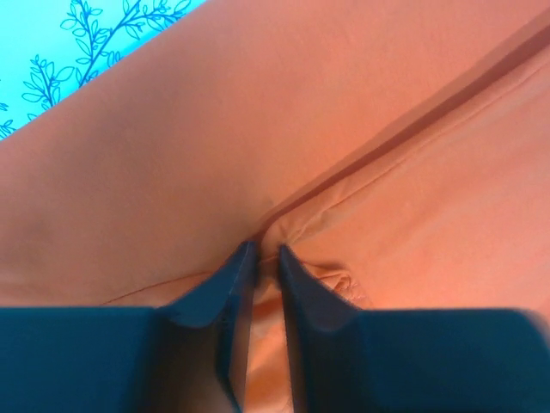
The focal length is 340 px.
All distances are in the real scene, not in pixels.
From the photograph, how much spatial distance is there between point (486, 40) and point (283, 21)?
0.269ft

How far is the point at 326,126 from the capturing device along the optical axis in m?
0.14

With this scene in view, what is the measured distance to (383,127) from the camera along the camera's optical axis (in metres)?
0.14

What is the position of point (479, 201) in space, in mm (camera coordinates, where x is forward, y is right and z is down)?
(170, 107, -4)

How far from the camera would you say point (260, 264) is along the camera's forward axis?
15.5 cm

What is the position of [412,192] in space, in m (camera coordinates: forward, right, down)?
(0.159, 0.069, -0.008)

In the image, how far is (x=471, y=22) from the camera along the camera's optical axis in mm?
126

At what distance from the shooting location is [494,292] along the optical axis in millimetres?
207

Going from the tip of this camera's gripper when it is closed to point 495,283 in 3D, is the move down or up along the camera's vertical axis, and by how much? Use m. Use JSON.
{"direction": "down", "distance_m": 0.027}

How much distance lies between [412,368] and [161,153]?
0.12 m

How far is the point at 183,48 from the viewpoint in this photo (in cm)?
11.3

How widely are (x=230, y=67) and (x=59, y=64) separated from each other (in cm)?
5.6

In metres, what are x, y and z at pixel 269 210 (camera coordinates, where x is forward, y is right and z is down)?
(0.149, 0.001, 0.000)

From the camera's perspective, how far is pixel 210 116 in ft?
0.41

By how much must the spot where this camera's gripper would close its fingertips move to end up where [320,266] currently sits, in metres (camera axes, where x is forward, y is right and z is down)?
(0.018, 0.027, 0.010)

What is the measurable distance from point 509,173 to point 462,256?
1.98 inches

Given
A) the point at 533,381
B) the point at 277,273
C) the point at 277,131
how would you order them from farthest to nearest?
1. the point at 277,273
2. the point at 277,131
3. the point at 533,381

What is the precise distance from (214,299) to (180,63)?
0.264 ft

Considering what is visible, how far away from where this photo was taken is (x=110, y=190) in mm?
130

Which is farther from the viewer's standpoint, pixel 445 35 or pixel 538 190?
pixel 538 190

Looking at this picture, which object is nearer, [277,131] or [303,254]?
[277,131]

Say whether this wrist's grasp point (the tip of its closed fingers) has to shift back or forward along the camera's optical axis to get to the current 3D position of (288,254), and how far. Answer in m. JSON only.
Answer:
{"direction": "back", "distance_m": 0.022}

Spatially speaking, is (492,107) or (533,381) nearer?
(533,381)

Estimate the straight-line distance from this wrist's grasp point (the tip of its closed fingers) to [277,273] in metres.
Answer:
0.01

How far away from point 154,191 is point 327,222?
0.251 ft

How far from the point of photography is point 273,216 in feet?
0.49

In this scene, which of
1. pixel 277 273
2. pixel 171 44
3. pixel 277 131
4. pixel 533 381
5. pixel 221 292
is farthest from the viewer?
pixel 277 273
